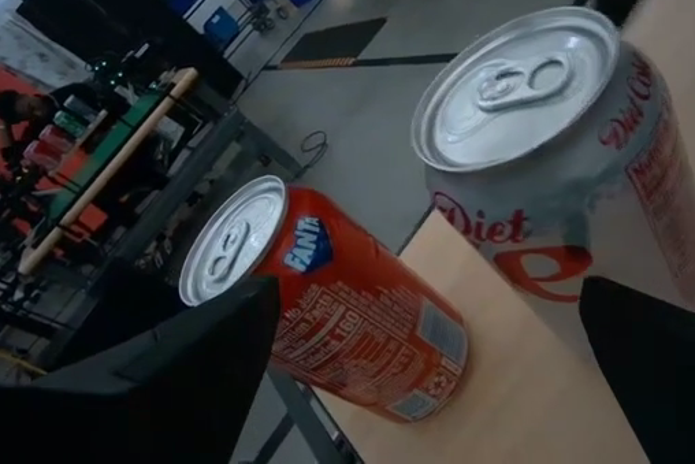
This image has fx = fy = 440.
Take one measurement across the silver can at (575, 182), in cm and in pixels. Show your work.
True size ≈ 5.9 cm
Endpoints: (450, 224), (682, 147)
Apparent size = √((682 - 450)² + (224 - 147)²) = 244 px
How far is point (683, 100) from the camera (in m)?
0.219
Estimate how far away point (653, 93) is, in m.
0.096
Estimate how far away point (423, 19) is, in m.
2.559
